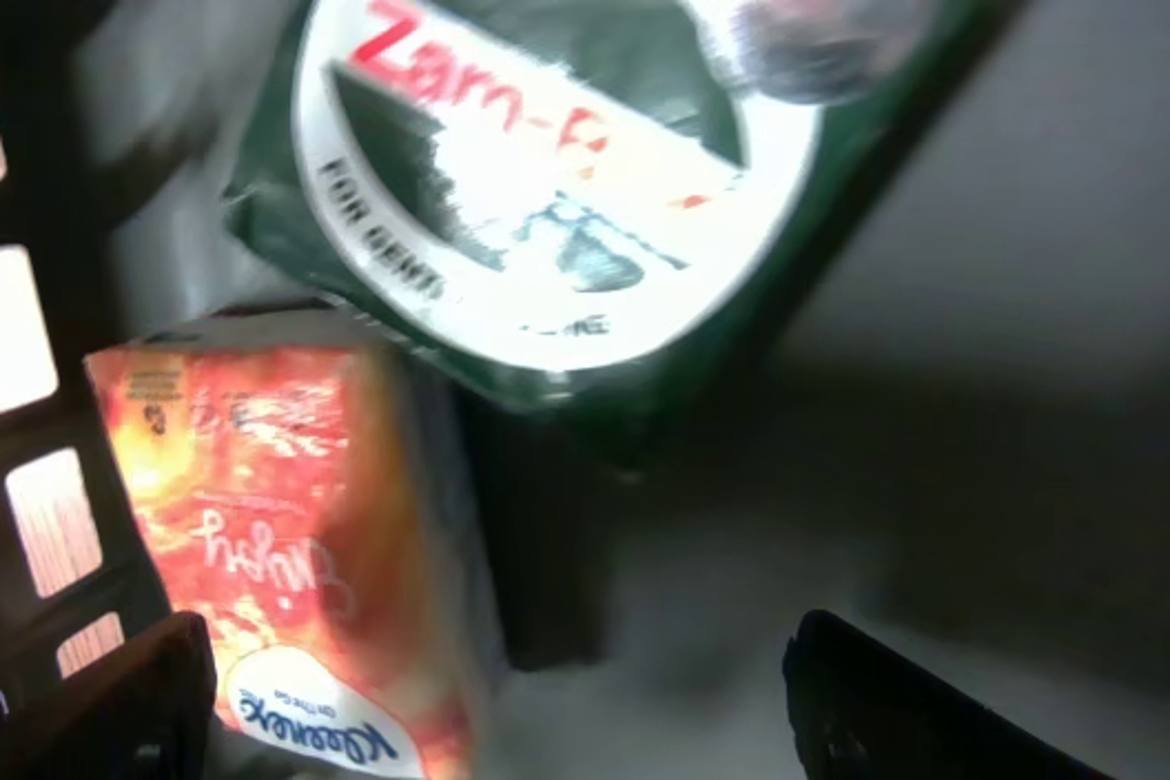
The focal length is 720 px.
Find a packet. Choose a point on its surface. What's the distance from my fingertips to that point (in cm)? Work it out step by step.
Where the fingertips would meet: at (485, 655), depth ≈ 9.5 cm
Packet: at (278, 424), depth ≈ 9.6 cm
Forward = object depth - fingertip depth = 9.6 - 9.5 = 0.1 cm
Right of the fingertips ≈ -2.8 cm
Down from the fingertips ≈ -3.1 cm
Straight-line distance = sqrt(forward^2 + right^2 + down^2) = sqrt(0.1^2 + (-2.8)^2 + (-3.1)^2) = 4.2 cm
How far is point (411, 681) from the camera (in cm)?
10.6
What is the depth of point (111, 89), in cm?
11.7
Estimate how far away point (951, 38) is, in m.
0.079
